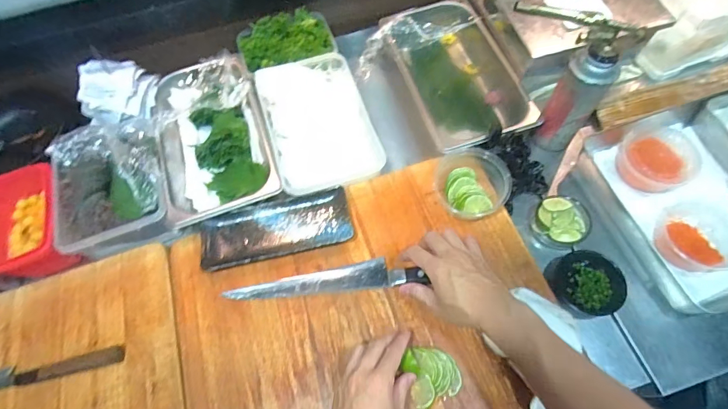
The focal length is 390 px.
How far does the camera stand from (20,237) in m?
0.59

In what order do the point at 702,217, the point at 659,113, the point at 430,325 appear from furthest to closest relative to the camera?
1. the point at 659,113
2. the point at 702,217
3. the point at 430,325

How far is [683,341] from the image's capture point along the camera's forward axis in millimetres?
514

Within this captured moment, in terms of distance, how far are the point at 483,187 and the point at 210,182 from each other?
0.43 metres

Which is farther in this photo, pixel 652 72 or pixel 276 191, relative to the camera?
pixel 652 72

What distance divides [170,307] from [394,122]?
1.571ft

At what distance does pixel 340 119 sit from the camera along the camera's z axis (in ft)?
2.12

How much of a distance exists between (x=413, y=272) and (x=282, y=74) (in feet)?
1.29

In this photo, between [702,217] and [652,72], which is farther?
[652,72]

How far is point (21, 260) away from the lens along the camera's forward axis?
1.819 feet

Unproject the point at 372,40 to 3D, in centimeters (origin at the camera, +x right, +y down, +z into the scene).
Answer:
(1.5, -29.5, 69.8)

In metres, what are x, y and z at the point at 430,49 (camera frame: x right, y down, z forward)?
(0.127, -0.297, 0.742)

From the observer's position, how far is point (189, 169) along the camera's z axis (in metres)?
0.65

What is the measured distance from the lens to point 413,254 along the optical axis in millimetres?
473

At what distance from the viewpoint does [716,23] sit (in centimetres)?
58.5

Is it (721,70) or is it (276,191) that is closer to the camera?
(276,191)

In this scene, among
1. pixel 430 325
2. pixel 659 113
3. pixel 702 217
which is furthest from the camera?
pixel 659 113

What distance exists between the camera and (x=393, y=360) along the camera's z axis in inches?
16.94

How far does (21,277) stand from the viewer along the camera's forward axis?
1.862 ft

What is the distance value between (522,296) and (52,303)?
0.64 metres

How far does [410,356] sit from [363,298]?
97mm

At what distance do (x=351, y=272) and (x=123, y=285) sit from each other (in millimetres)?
321

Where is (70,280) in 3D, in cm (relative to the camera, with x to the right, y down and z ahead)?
(-42.0, 10.9, 55.5)
